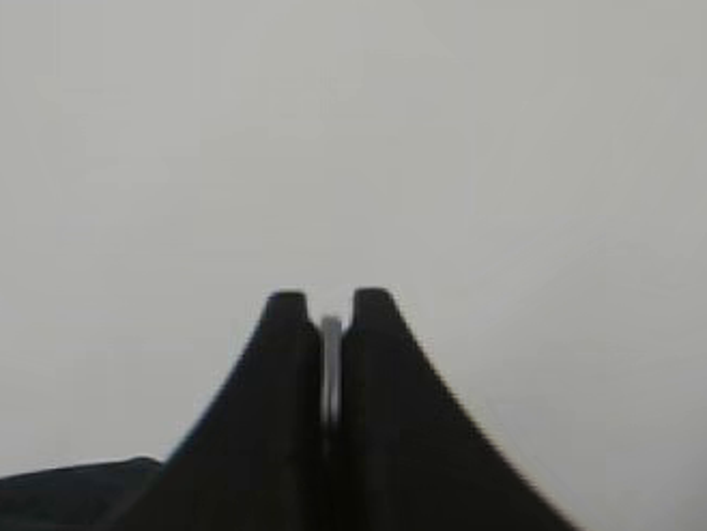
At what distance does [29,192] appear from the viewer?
387 millimetres

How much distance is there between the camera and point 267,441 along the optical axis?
8.7 cm

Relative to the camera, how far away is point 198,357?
0.35 m

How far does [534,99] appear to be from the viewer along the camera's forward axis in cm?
36.4

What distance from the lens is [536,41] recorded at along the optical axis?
0.37 metres

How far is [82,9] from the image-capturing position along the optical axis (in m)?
0.42

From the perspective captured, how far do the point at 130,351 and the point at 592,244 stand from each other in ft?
0.51

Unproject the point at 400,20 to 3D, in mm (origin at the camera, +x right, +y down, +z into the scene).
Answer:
(18, -92, 388)

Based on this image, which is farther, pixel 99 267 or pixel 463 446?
pixel 99 267

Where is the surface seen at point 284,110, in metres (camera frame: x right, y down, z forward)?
(-0.025, -0.056, 0.381)

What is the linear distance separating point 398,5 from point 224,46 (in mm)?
69

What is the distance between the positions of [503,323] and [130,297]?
12.6cm

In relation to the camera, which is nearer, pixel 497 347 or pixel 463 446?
pixel 463 446

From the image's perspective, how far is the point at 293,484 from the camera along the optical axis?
0.268ft

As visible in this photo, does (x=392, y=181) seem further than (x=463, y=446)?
Yes

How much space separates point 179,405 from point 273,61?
13.3cm

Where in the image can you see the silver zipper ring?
[332, 357]

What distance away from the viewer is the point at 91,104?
1.306 ft
